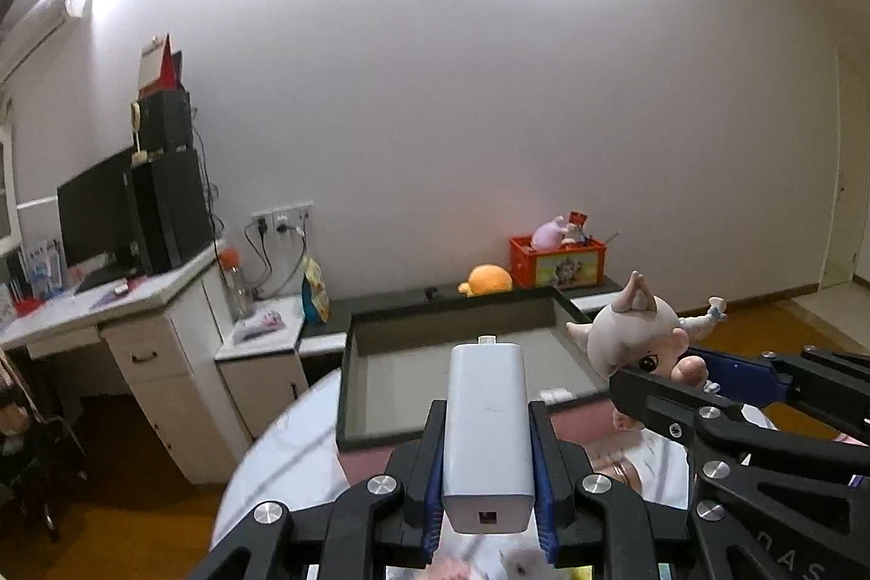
Not the length, the width: how wide is the white power bank? I need it in centimetres. Roughly is fine. 2
